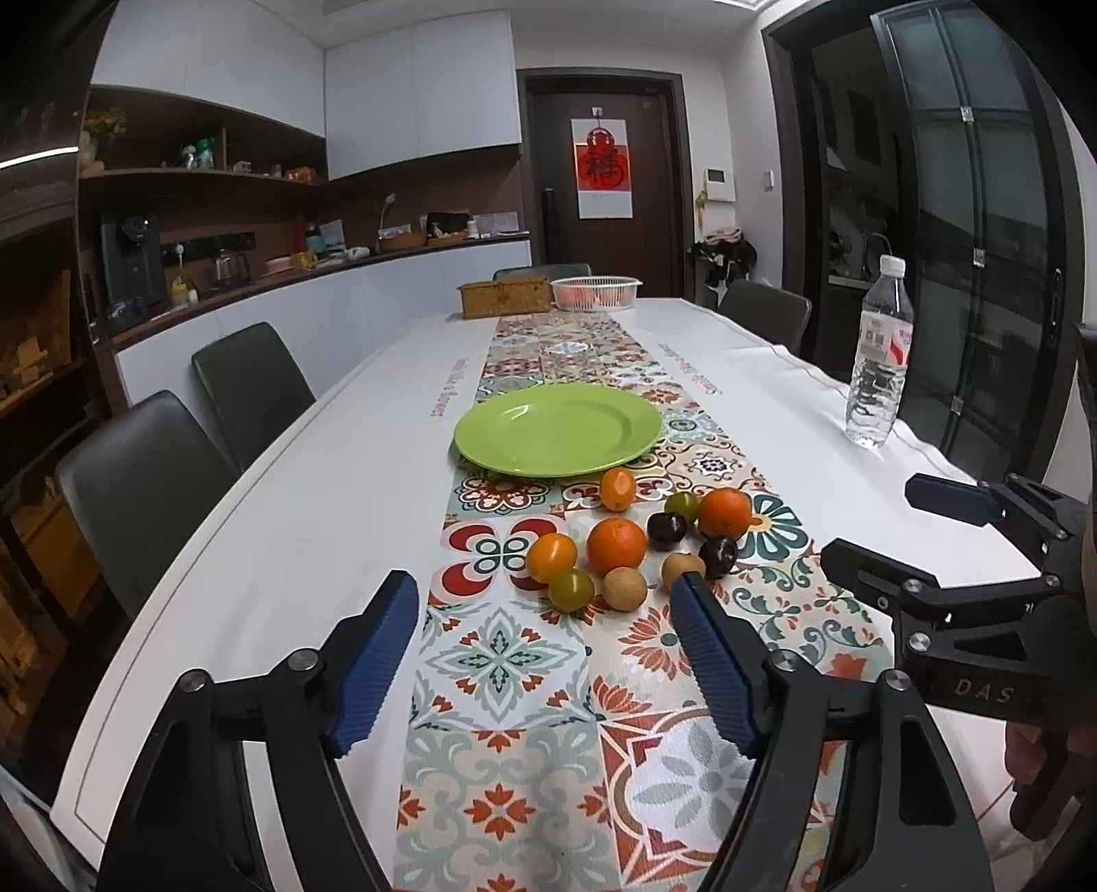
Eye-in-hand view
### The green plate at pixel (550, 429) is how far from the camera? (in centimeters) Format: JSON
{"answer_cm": 46.6}

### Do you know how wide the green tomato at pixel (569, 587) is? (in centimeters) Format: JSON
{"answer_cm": 2.7}

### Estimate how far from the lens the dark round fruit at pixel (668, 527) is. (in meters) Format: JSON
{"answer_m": 0.285}

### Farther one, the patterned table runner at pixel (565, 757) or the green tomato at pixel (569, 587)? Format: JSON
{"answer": "green tomato"}

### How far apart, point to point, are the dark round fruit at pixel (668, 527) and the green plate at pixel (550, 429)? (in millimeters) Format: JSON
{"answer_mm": 216}

